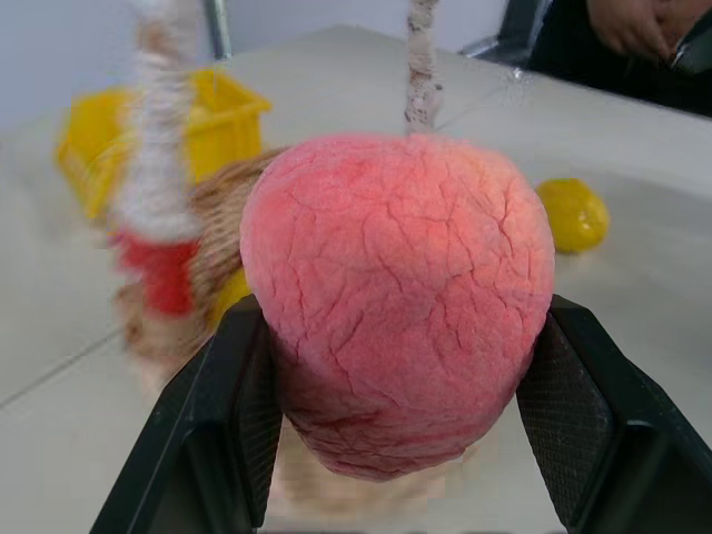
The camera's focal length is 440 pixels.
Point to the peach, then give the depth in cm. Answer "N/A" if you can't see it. (401, 302), 7 cm
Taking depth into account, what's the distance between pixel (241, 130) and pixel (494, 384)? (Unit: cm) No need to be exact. approx. 38 cm
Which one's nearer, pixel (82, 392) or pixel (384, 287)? pixel (384, 287)
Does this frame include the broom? no
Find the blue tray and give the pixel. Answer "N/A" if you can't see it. N/A
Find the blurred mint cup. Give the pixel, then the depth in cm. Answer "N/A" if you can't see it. N/A
